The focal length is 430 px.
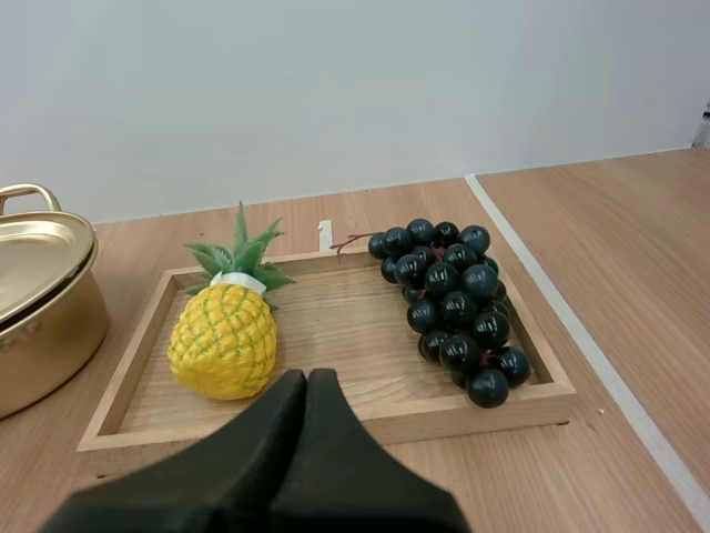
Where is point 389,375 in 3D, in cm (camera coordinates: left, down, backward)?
(-1.9, 6.3, -26.0)

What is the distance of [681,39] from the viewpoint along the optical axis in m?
0.421

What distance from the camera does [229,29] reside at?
381 mm

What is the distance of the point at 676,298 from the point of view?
11.80 inches

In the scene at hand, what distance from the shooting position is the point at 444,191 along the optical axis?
18.20 inches

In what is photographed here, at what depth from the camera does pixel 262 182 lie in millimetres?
472

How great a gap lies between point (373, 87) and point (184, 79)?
18.0cm

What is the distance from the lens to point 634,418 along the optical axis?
0.231 metres

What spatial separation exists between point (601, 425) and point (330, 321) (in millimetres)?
175

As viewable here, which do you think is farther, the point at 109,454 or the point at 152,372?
the point at 152,372

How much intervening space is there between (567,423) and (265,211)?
13.84 inches

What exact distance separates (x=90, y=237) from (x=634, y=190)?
0.484 metres

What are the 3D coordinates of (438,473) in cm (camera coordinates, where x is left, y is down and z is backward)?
(-4.1, 10.3, -21.7)

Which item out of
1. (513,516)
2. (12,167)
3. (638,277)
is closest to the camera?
(513,516)

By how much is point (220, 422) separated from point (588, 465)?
19.7 centimetres

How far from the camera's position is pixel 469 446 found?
0.227 metres

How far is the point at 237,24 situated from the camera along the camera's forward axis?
0.380 metres

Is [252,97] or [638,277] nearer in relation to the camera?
[638,277]

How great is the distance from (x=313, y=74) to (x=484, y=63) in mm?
167

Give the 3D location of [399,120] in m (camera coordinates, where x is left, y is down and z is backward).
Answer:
(-0.044, -0.156, -0.445)

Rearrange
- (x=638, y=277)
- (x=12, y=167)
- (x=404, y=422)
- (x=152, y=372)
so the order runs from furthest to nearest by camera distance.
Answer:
(x=12, y=167)
(x=638, y=277)
(x=152, y=372)
(x=404, y=422)

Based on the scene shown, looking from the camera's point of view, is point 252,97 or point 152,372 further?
point 252,97

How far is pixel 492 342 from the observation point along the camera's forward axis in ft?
0.735
